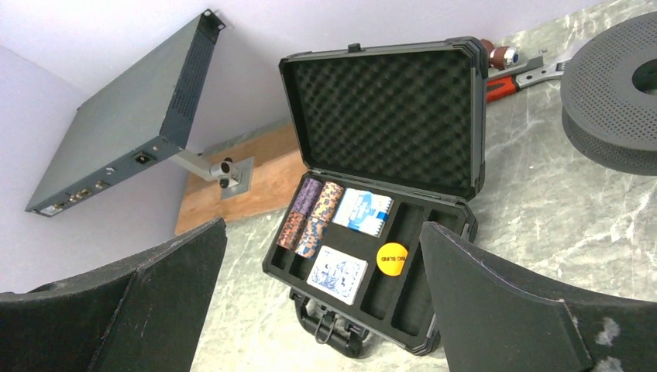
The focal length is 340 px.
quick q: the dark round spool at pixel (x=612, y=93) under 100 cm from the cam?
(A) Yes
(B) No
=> A
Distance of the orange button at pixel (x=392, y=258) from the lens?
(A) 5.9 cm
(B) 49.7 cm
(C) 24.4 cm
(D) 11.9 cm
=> B
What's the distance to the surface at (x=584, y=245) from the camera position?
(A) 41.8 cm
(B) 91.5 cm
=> A
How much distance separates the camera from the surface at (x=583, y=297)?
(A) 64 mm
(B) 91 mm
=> A
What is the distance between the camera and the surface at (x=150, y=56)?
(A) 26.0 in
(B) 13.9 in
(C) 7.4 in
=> A
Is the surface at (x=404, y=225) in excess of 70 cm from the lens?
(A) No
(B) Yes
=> A
